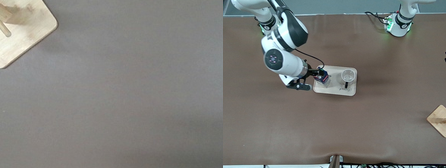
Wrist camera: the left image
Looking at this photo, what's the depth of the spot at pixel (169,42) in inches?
The z-distance from the camera to the spot at pixel (169,42) is 24.7in.

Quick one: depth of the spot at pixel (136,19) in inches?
The range from the camera to the spot at pixel (136,19) is 24.7in.

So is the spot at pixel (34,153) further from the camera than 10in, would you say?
yes

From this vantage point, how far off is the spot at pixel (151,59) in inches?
The spot at pixel (151,59) sits 24.7in from the camera.

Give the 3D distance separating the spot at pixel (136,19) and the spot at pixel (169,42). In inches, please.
As the crow flies, the spot at pixel (136,19) to the spot at pixel (169,42) is 3.3in.

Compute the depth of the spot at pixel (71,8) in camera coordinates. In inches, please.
The depth at the spot at pixel (71,8) is 24.6in.

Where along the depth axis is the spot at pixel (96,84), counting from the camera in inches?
The spot at pixel (96,84) lies at roughly 24.7in from the camera.

